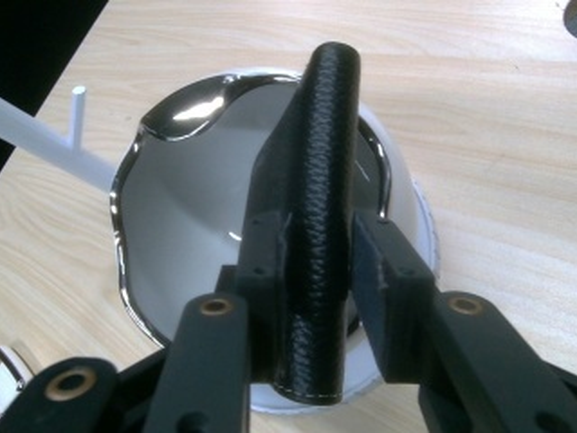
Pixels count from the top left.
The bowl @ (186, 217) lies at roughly 21 centimeters from the camera.
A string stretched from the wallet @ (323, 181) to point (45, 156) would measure 22 centimeters.
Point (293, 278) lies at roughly 9 centimeters from the camera.
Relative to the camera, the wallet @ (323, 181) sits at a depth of 10 centimeters.
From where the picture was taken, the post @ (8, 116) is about 22 centimeters away.
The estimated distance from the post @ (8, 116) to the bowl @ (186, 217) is 12 centimeters.
